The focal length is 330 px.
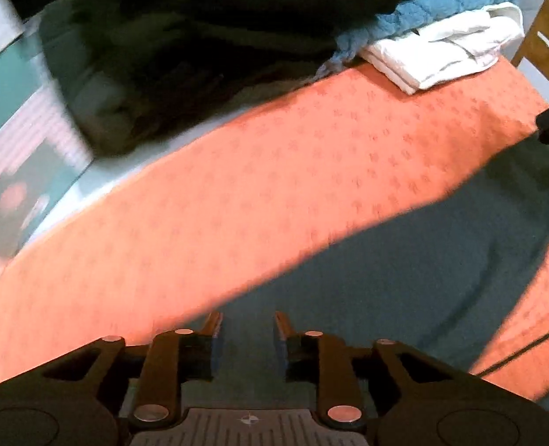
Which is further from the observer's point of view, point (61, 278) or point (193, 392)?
point (61, 278)

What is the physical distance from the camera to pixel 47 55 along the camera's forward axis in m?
0.177

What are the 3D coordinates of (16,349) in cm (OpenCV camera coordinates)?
(-22.0, 10.8, 20.6)

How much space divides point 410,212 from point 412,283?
5.8 cm

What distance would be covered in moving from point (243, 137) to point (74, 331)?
0.218 metres

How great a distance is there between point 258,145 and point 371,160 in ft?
0.327

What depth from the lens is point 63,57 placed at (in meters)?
0.189

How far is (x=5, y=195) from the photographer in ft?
0.690

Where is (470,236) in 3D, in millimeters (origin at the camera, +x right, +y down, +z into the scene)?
(168, 10, 248)

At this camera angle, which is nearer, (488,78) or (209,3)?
(209,3)

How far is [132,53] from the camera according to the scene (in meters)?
0.196

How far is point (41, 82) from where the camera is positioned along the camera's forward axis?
0.186 m

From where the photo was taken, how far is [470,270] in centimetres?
23.9

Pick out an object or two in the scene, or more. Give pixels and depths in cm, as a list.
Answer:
- dark slate-grey cloth garment [408, 267]: 23.4 cm
- orange patterned tabletop [254, 162]: 27.9 cm

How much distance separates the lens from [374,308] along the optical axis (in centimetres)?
22.3

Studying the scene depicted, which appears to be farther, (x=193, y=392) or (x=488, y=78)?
(x=488, y=78)

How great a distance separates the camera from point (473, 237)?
0.248 meters

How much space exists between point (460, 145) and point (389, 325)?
20.1 centimetres
